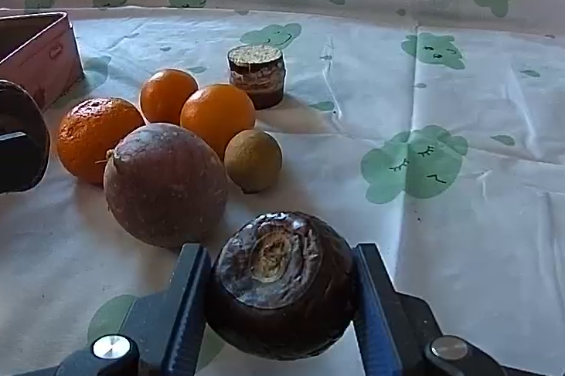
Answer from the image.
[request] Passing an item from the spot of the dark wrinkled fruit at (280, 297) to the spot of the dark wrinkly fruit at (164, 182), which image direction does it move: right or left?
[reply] left
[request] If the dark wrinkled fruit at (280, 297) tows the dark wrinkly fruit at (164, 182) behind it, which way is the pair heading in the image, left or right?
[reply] right
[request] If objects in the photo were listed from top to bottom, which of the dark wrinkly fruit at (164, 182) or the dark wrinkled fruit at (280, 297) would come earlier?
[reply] the dark wrinkly fruit
